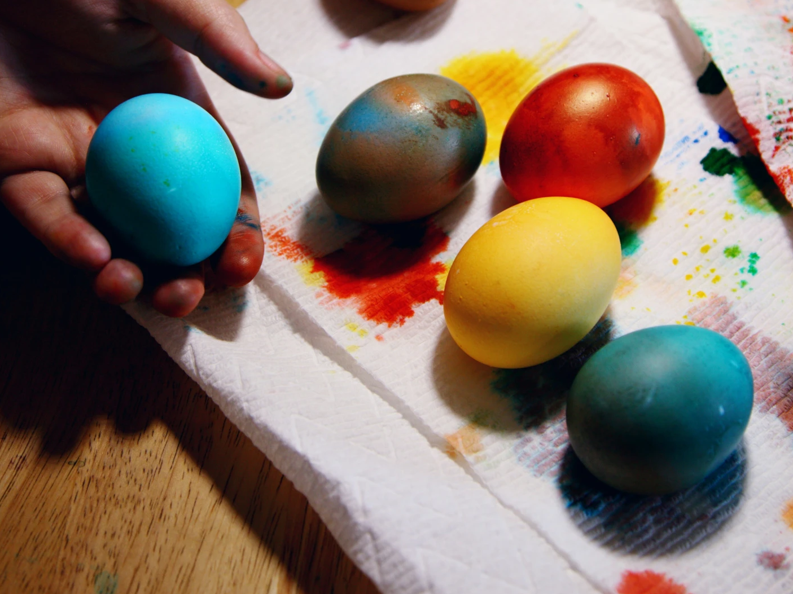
- i need the depth for the red dyed egg at (582, 136)
- ~0.281 m
- What is the Euclidean distance between the teal dyed egg at (659, 408) and the yellow dyed egg at (532, 281)?
- ~0.046 m
- So how far away from us is the yellow dyed egg at (532, 281) in this picture?
- ~0.253 m
